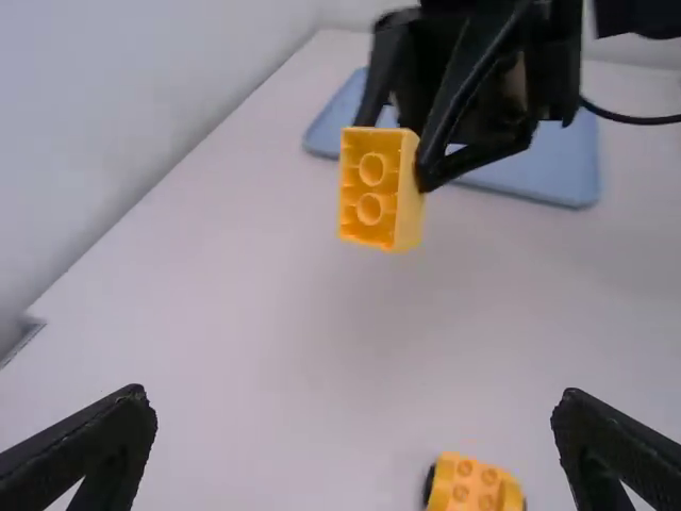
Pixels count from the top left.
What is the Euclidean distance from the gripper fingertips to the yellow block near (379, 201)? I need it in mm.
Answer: 84 mm
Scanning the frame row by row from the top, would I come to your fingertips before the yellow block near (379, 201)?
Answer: no
